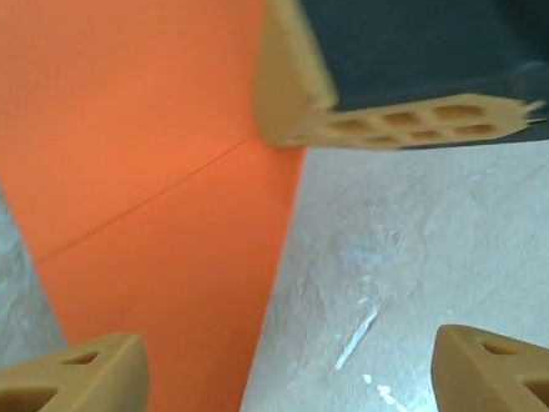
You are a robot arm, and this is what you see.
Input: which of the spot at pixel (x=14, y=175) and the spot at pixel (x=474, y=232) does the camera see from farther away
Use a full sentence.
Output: Checking the spot at pixel (x=14, y=175) against the spot at pixel (x=474, y=232), the farther from the camera turns out to be the spot at pixel (x=474, y=232).
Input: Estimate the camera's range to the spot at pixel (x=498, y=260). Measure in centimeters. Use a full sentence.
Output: The estimated depth of the spot at pixel (x=498, y=260) from the camera is 19.2cm.
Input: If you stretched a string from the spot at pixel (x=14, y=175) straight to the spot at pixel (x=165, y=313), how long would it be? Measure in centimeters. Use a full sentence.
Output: In the real scene, the spot at pixel (x=14, y=175) and the spot at pixel (x=165, y=313) are separated by 6.4cm, point to point.
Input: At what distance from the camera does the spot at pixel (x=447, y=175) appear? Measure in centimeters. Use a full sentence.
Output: The estimated depth of the spot at pixel (x=447, y=175) from the camera is 19.6cm.
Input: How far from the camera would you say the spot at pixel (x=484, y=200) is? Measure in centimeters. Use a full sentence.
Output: Looking through the camera, the spot at pixel (x=484, y=200) is about 19.8cm away.
